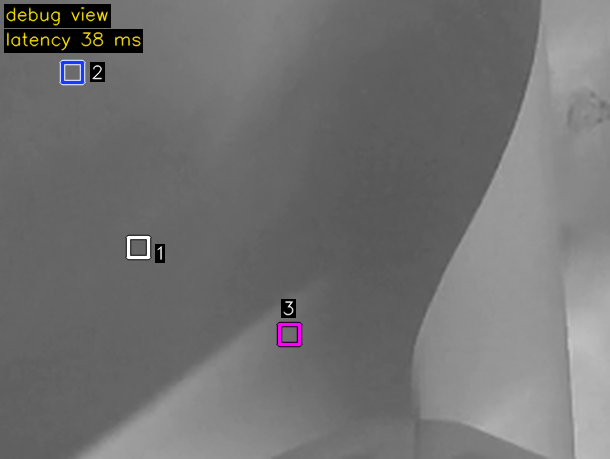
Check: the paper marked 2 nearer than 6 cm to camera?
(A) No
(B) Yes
A
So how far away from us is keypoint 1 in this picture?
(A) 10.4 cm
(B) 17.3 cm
A
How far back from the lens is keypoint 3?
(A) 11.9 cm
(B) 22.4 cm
A
